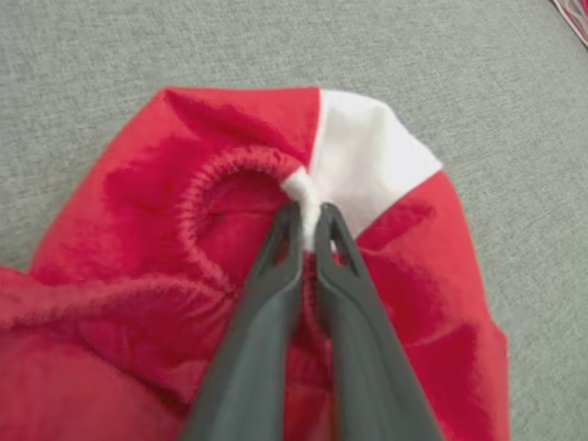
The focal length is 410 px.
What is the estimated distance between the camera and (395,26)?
0.184 metres

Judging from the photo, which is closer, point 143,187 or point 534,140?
point 143,187

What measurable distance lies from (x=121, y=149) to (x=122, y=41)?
52 mm

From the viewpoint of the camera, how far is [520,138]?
0.637ft

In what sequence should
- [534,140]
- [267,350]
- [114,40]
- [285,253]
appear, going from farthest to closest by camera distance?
[534,140], [114,40], [285,253], [267,350]

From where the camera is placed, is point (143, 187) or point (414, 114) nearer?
point (143, 187)

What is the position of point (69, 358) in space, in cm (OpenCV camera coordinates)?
(-5.2, 3.2, 9.5)

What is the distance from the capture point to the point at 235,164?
0.099 m

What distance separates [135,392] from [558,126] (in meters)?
0.234

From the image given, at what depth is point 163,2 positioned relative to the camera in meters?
0.137

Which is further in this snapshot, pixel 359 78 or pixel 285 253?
pixel 359 78

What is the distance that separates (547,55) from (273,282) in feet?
0.815

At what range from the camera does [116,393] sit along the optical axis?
3.77 inches

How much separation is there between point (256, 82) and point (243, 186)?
0.054 m

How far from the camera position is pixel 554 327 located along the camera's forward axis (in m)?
0.165

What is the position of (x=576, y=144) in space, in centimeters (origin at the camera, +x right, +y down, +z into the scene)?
(15.4, -4.2, 21.6)

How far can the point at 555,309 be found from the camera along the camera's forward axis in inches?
6.64

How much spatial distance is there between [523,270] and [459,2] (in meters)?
0.151

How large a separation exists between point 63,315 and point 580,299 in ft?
0.653

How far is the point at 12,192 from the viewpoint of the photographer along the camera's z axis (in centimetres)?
10.0

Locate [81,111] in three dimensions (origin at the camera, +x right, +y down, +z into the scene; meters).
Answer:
(-0.061, -0.031, 0.113)

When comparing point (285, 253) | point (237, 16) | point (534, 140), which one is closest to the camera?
point (285, 253)

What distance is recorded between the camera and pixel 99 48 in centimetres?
12.1
